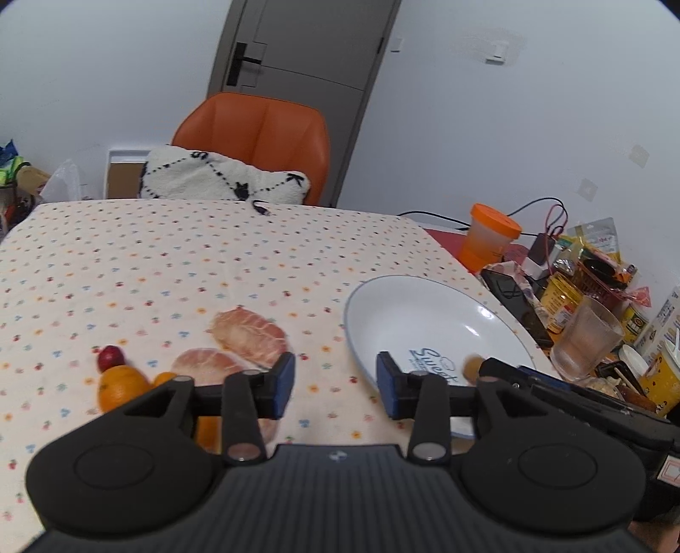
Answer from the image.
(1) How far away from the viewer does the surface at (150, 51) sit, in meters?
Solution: 1.008 meters
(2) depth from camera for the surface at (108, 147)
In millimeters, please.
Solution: 1197 millimeters
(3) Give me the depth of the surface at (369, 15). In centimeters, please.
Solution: 127.8 centimeters
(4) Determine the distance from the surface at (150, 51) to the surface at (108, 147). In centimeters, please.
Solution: 53.8 centimeters
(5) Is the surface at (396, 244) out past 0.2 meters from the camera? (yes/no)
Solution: yes
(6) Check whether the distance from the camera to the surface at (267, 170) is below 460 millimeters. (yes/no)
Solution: no
